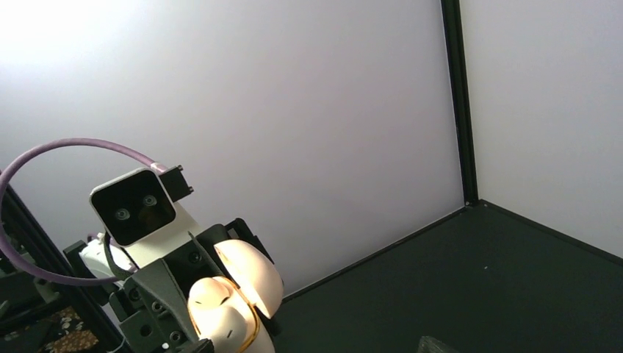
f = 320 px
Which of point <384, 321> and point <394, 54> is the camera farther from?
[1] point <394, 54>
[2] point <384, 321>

1

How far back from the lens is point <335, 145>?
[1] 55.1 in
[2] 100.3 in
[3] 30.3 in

3

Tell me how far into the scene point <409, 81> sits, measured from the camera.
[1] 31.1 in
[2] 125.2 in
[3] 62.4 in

1

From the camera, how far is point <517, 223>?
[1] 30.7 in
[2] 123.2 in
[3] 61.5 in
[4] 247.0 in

1

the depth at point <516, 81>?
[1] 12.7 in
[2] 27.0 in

2

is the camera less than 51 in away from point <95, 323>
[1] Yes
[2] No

1

